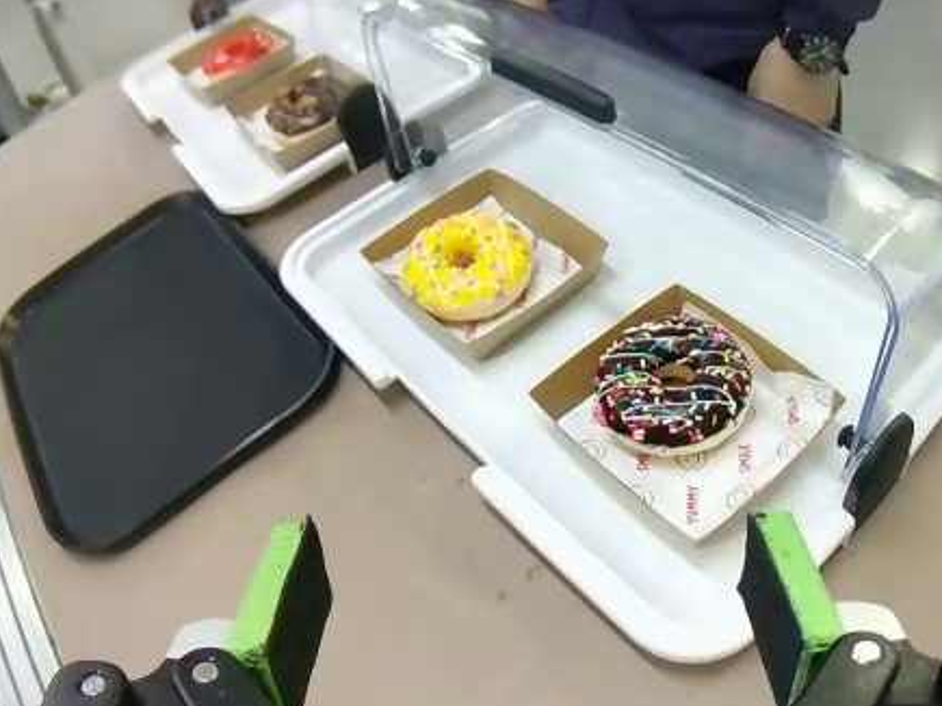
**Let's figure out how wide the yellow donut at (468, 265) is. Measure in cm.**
9.3

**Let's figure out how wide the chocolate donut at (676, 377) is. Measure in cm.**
9.1

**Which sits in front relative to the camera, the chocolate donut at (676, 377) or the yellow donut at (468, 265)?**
chocolate donut

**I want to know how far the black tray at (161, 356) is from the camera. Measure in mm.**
566

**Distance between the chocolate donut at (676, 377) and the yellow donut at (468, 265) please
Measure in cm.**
18.7

